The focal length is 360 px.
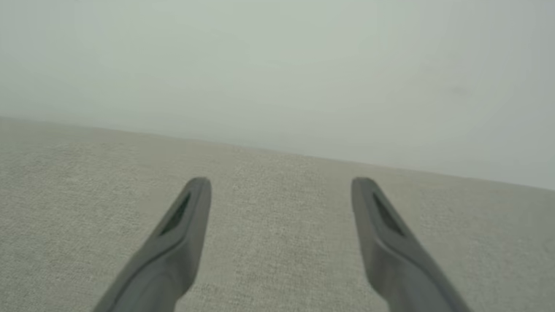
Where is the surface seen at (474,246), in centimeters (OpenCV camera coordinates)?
(18.2, 8.4, 32.5)

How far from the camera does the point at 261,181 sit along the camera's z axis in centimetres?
39.7

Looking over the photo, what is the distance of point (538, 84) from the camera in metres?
0.526

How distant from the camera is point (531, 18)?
1.614 feet

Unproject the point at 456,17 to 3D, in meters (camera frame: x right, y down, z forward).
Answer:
(0.255, -0.199, 0.510)

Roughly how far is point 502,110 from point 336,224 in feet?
1.281

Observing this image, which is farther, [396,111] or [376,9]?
[396,111]

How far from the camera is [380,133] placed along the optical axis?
1.989ft

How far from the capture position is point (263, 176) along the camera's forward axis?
410 millimetres

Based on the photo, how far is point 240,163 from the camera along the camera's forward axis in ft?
1.432

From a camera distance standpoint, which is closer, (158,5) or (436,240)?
(436,240)

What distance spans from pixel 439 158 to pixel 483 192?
197 mm

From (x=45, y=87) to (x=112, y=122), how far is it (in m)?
0.147

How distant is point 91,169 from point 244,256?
0.223 metres

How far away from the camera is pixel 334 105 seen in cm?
60.1

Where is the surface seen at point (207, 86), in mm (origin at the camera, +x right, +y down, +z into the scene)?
(-124, -122, 628)

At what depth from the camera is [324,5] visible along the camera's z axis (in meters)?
0.536

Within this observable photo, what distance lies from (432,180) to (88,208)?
1.264 feet

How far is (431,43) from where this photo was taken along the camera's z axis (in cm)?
53.1

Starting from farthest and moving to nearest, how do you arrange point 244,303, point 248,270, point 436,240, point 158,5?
point 158,5, point 436,240, point 248,270, point 244,303

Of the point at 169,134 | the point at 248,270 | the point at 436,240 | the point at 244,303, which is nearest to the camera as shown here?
the point at 244,303

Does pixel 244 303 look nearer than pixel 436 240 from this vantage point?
Yes

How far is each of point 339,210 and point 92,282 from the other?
226 millimetres
